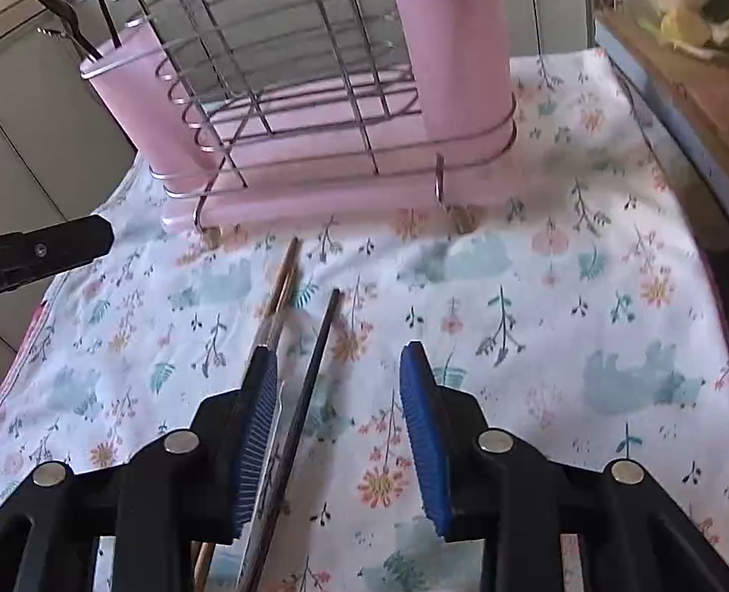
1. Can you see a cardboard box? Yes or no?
No
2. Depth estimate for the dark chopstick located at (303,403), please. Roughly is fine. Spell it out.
Nine inches
